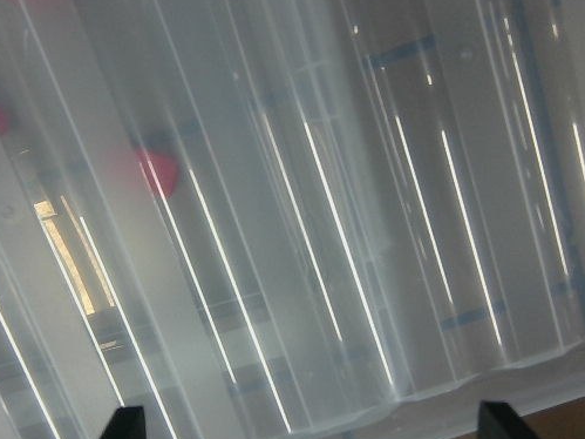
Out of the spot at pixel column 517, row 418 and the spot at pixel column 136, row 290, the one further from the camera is the spot at pixel column 136, row 290.
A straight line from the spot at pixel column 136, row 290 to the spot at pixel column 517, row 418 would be 22.2 cm long.
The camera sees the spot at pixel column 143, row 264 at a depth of 30.1 cm.
